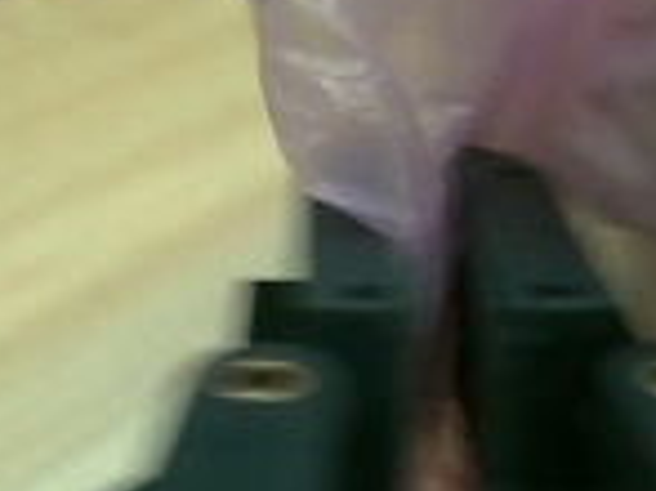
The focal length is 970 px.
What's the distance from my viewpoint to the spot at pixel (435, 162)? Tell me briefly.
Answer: Estimated at 104 mm.
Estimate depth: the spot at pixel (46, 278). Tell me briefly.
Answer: The depth is 281 mm.
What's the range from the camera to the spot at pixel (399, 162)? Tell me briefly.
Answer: Approximately 99 mm.
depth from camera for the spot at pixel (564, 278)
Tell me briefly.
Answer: 84 mm, roughly.
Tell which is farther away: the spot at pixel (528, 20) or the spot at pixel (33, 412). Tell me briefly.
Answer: The spot at pixel (33, 412) is the more distant one.
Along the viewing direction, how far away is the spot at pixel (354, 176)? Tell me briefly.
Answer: Depth: 100 mm.
